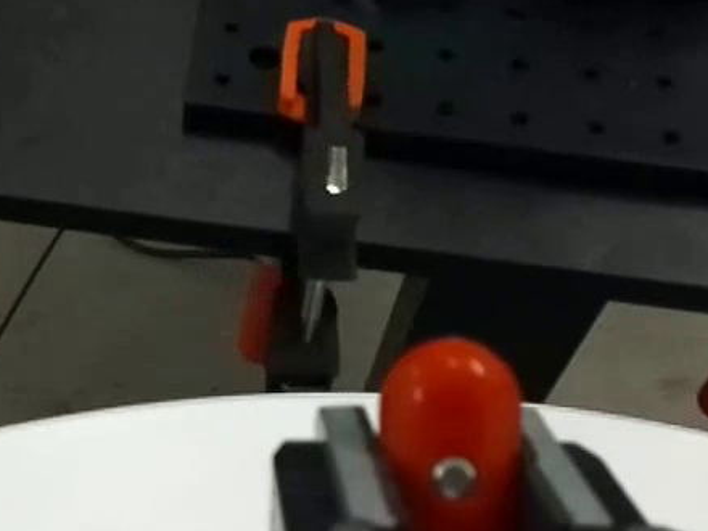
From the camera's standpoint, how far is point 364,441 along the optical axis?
6.19 inches

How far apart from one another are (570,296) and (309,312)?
88 millimetres

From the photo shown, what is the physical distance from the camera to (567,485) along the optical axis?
14.9 cm

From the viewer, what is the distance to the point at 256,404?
0.35 meters

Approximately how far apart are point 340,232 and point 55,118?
11.9 centimetres

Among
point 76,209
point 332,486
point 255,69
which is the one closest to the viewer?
point 332,486

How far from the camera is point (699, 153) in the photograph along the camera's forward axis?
16.47 inches

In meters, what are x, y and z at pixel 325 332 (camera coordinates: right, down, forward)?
(-0.010, 0.023, 0.404)

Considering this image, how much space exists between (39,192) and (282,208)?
3.17 inches

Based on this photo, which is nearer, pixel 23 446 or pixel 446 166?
pixel 23 446

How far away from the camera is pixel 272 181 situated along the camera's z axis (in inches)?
15.73

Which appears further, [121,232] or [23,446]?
[121,232]

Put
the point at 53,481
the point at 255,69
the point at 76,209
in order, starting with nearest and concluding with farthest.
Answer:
the point at 53,481
the point at 76,209
the point at 255,69

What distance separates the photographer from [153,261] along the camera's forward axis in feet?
4.07

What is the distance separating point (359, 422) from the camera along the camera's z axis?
0.539 ft

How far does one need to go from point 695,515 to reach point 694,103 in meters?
0.15

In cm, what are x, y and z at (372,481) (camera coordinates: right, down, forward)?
(0.2, 2.7, 14.5)

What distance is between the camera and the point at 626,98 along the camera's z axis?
1.407 feet

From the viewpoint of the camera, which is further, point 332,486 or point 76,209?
point 76,209

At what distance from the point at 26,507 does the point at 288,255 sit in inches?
4.90

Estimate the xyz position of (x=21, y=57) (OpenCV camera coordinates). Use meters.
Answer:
(-0.118, -0.074, 0.415)

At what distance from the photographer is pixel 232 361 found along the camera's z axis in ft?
3.89

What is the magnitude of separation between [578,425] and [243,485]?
0.349ft
